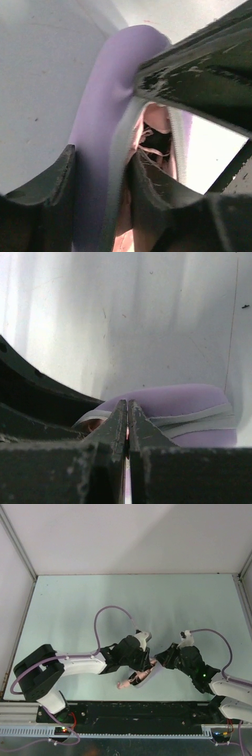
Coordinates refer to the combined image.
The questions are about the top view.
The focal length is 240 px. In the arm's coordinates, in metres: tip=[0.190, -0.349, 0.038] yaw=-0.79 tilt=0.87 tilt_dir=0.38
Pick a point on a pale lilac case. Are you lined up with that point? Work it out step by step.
Pale lilac case: pixel (104, 94)
Spot straight below the gripper: (85, 141)
Error right in the picture ≈ -0.008 m (measured parallel to the ground, though from here the point appears right of the landing spot)
Error up in the picture ≈ 0.036 m
Picture right, in the arm's axes = (cos(yaw), sin(yaw)) = (cos(-0.79), sin(-0.79)) = (0.704, -0.710)
Picture up, in the arm's axes = (-sin(yaw), cos(yaw)) = (0.710, 0.704)
Move = error right × picture right + error up × picture up = -0.008 × (0.704, -0.710) + 0.036 × (0.710, 0.704) = (0.020, 0.031) m
Goal = tip + move = (0.190, -0.349) + (0.020, 0.031) = (0.210, -0.318) m
Distance to move = √(0.020² + 0.031²) = 0.037 m
Lined up (within 0.02 m)? 0.037 ≥ 0.02, so no
